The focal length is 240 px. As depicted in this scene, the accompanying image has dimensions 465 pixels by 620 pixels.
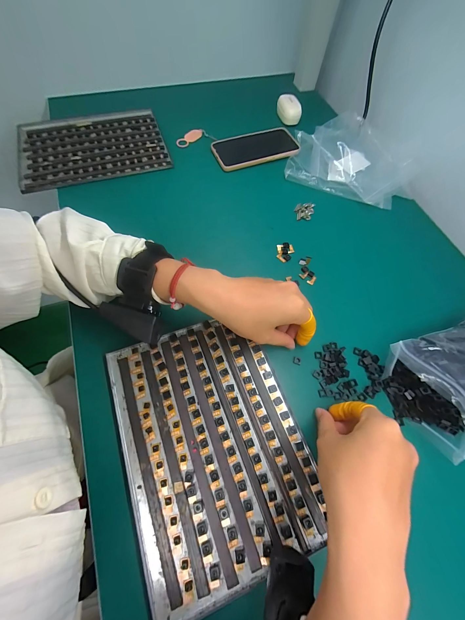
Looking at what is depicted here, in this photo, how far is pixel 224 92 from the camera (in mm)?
573

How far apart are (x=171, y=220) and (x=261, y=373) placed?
34.5cm

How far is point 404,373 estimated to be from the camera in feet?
0.935

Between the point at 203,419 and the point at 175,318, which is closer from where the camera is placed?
the point at 203,419

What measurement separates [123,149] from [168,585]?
1.970ft

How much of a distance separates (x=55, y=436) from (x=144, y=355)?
10.8cm

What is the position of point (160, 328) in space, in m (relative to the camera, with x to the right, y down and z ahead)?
(-0.088, 0.023, 0.293)

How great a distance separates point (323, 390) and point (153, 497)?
21.3 centimetres

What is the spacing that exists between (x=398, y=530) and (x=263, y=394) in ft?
0.494

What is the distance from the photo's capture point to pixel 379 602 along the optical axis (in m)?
0.134

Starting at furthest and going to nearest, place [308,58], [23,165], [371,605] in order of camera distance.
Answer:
[308,58] → [23,165] → [371,605]

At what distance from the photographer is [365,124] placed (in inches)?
19.87

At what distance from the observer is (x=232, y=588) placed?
209mm

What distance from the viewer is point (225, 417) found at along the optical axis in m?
0.266

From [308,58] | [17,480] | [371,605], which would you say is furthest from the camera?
[308,58]

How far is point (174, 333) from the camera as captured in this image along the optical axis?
298 millimetres

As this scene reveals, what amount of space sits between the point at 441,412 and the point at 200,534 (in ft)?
0.938

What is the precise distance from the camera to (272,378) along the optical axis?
0.286m

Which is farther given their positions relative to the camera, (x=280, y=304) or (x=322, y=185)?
(x=322, y=185)

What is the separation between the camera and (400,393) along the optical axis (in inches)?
11.09

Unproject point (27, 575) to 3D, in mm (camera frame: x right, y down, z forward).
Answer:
(-121, 157, 141)

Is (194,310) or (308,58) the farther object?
(308,58)

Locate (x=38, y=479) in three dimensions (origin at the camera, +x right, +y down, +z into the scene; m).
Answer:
(-0.139, 0.122, 0.171)
